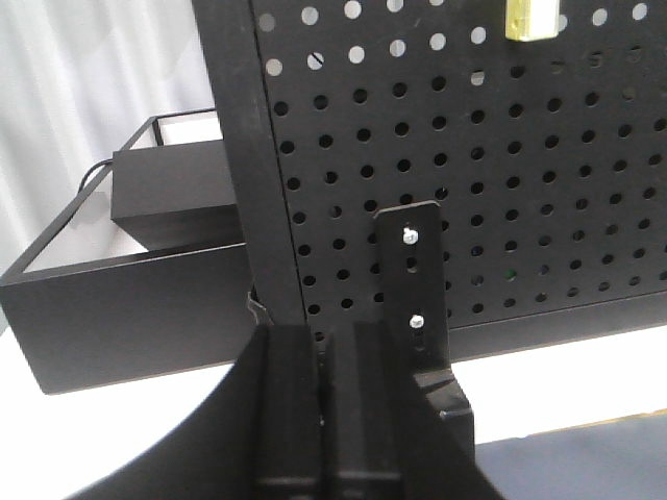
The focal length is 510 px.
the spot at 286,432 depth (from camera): 8 cm
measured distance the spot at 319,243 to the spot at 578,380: 15 cm
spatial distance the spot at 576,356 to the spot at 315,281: 14 cm
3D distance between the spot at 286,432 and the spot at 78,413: 24 cm
